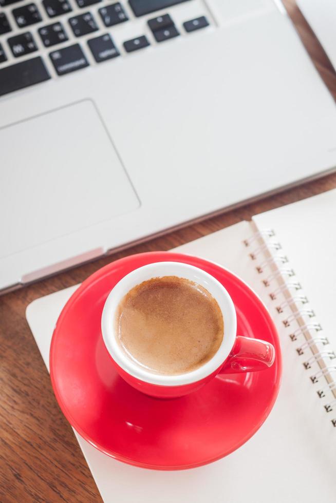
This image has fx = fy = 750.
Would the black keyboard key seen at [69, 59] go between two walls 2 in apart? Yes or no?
Yes.
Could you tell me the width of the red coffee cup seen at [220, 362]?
Approximately 2.4 in.
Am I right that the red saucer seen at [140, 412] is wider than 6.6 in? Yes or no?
No.
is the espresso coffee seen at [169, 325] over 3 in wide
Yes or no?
No.
